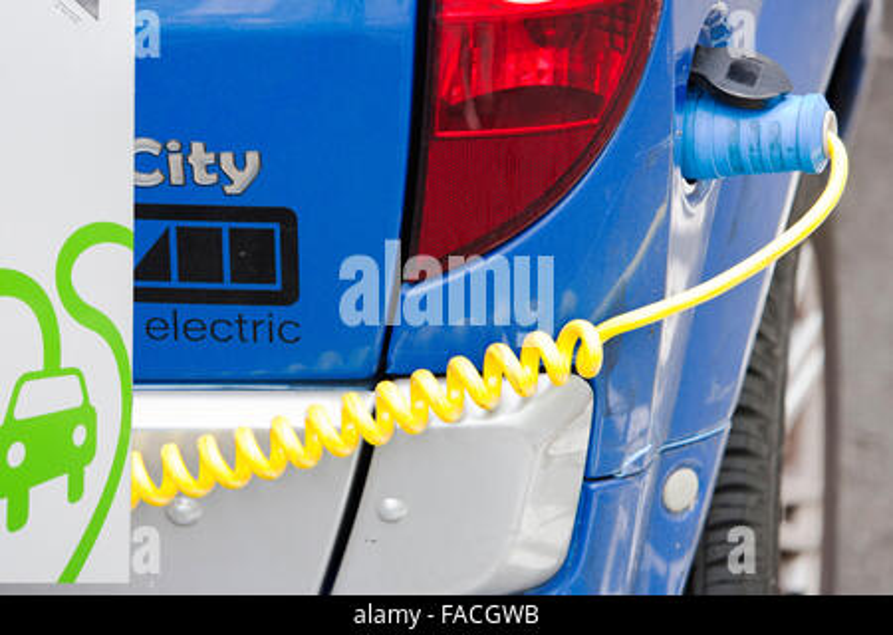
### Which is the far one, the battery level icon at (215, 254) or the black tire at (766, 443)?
the black tire

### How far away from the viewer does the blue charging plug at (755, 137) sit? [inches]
around 63.1 inches

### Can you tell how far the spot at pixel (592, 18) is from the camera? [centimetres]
around 153.6 centimetres

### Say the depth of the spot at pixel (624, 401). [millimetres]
around 1640 millimetres

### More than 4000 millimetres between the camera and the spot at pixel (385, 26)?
no

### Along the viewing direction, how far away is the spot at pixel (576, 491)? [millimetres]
around 1634 millimetres

